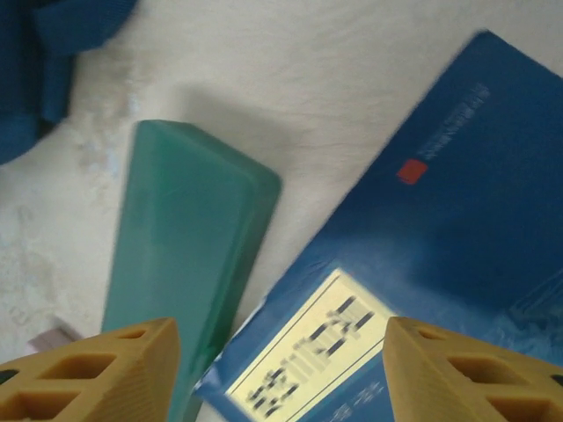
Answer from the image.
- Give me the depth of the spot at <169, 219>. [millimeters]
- 152 mm.
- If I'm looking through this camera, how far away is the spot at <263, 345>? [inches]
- 5 in.
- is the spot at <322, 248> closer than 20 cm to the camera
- Yes.
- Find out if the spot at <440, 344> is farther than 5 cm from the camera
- Yes.
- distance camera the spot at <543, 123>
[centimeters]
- 8 cm.
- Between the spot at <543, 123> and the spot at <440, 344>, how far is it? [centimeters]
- 6 cm.
